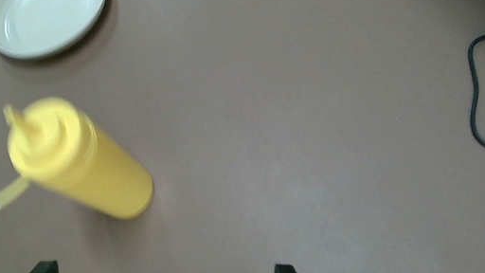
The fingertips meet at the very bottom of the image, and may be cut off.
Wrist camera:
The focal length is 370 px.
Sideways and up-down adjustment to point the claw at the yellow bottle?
left 8.5 cm; up 3.9 cm
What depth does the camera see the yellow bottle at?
about 26.6 cm
